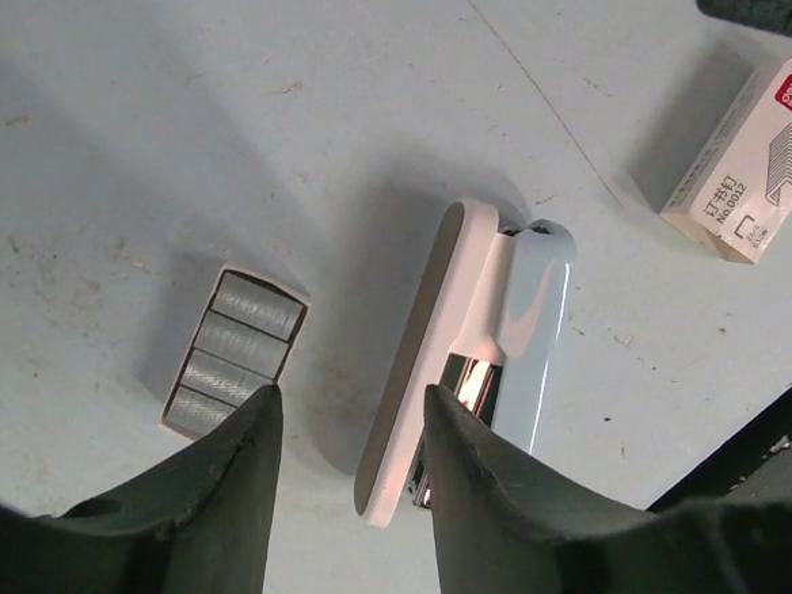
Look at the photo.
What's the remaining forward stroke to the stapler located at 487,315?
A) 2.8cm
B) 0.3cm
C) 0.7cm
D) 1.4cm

A) 2.8cm

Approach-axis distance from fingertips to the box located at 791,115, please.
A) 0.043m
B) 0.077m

B) 0.077m

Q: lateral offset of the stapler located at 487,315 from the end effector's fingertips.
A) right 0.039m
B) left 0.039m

A) right 0.039m

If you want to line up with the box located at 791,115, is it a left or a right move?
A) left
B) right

B) right

